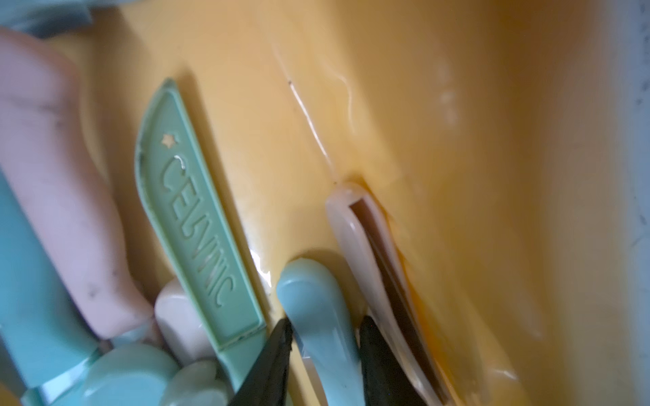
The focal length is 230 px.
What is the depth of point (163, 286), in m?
0.086
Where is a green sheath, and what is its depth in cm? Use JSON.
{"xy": [196, 225], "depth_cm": 7.6}
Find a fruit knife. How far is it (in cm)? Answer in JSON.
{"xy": [317, 316], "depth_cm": 8.1}
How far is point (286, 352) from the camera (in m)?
0.081
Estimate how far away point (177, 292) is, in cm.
8.2
